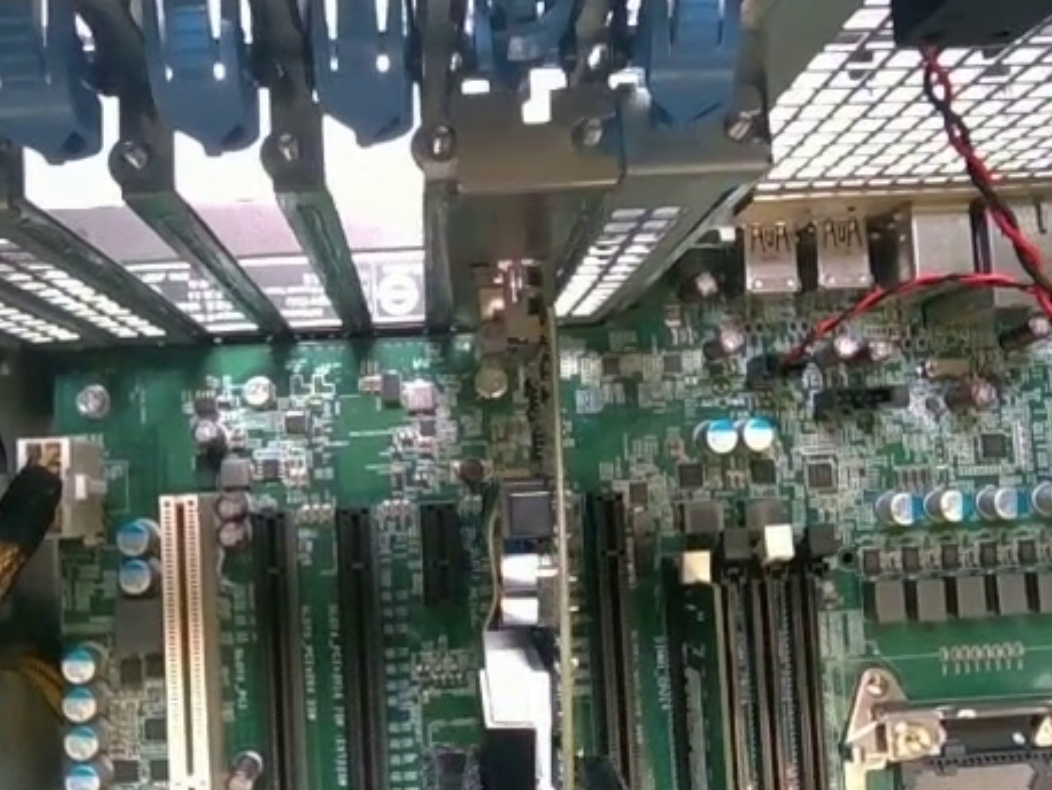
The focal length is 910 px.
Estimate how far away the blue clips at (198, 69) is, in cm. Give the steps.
Real size: about 1.2 cm
Endpoints: (149, 77), (244, 63)
Apparent size = sqrt((244 - 149)^2 + (77 - 63)^2) = 96 px
Distance = focal length * real size / apparent size = 910 * 1.2 / 96 = 11.4 cm
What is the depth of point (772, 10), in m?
0.121
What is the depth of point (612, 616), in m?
0.223
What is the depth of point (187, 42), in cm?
10.7
